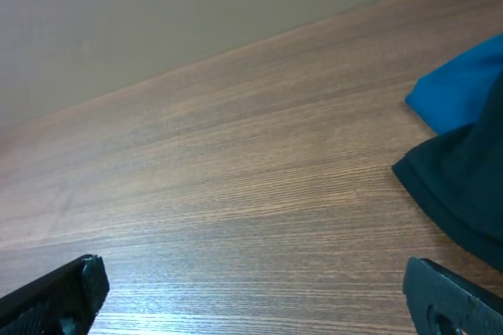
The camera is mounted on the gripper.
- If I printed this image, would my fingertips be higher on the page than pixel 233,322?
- yes
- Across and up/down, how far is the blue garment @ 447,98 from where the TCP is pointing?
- right by 15.9 centimetres; up by 0.0 centimetres
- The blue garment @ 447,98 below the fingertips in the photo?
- no
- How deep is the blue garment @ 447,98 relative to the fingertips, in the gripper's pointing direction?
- around 19.5 centimetres
